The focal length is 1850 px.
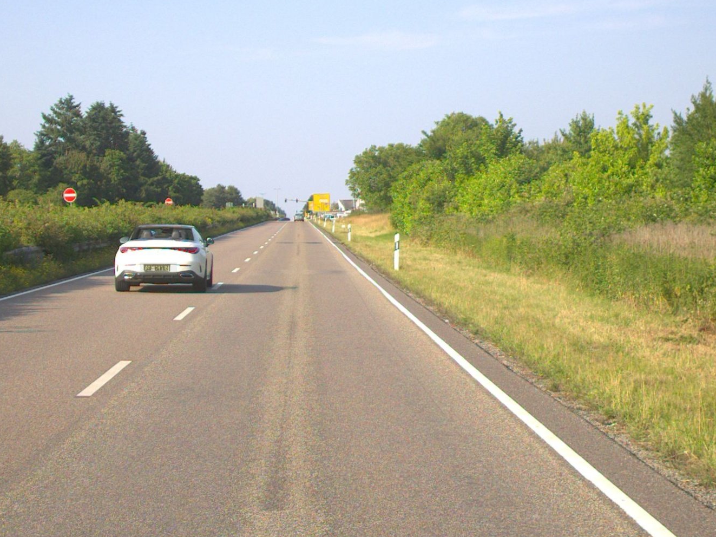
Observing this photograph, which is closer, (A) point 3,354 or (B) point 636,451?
(B) point 636,451

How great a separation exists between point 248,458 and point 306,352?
9378mm

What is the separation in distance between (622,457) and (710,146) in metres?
58.5

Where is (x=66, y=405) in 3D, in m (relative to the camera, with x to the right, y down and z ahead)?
(-2.38, 1.11, 15.15)

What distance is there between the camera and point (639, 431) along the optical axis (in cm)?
1395

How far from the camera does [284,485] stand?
35.4 feet

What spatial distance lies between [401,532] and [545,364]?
411 inches

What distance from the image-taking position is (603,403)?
15.4 m

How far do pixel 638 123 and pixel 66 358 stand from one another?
62.4 m

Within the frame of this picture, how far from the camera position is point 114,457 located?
11.8 metres

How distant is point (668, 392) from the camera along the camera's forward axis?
16.9 meters

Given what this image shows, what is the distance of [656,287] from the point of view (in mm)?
36485

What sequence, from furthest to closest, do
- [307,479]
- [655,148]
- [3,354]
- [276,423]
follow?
1. [655,148]
2. [3,354]
3. [276,423]
4. [307,479]

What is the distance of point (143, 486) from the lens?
10.6 metres

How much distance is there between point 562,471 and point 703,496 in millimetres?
1022

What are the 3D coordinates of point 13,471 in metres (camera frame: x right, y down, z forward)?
(-2.09, 1.22, 11.22)

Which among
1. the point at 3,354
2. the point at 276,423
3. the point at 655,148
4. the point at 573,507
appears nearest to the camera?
the point at 573,507

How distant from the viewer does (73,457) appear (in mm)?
11735

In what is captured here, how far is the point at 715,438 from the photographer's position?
12553 mm

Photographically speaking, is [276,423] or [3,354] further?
[3,354]

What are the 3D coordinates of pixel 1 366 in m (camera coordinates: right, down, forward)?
(-3.61, 0.99, 18.76)

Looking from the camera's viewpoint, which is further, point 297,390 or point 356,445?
point 297,390

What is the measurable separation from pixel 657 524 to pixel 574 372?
29.3 feet
